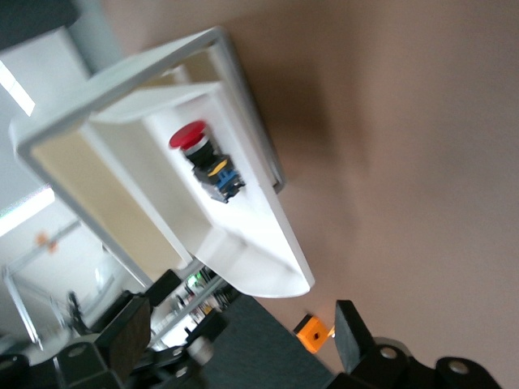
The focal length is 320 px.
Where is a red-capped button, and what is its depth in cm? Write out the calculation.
Position in the image: (190, 134)
Endpoints: (172, 148), (205, 123)
Size in the image = sqrt((205 - 172)**2 + (148 - 123)**2) = 41 px
True size ~ 3.7 cm
Distance from the camera = focal length * true size / size in the image = 320 * 3.7 / 41 = 28.9 cm
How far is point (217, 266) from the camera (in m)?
0.457
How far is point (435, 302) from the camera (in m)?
0.473
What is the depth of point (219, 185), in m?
0.298
